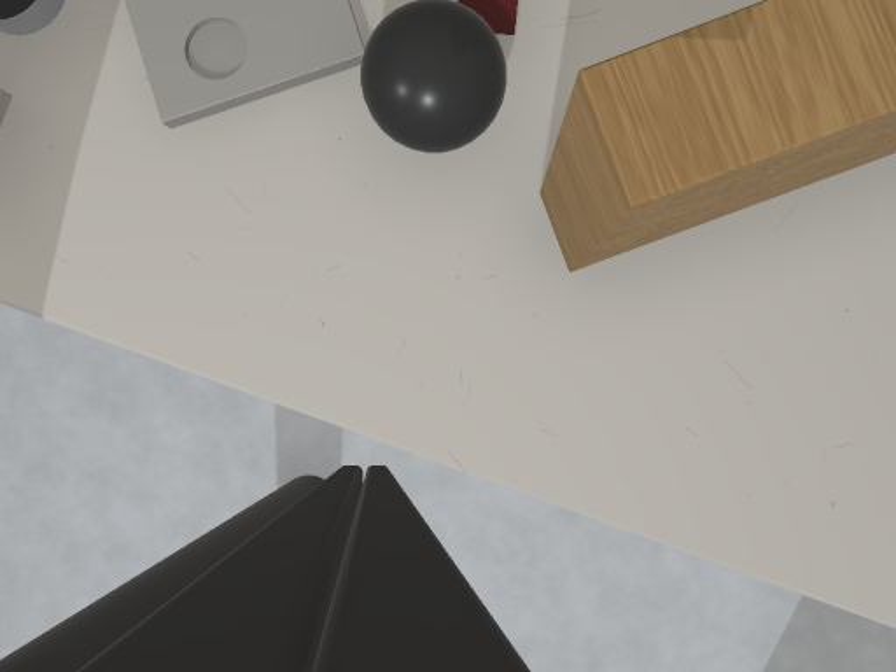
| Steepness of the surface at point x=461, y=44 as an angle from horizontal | 25 deg |
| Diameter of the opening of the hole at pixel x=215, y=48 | 1.1 inches |
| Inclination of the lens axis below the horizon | 86 deg |
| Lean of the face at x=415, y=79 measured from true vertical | 66 deg |
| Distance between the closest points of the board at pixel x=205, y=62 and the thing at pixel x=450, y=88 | 0.5 inches |
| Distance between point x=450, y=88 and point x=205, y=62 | 4.8 inches |
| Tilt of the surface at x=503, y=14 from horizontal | 90 deg |
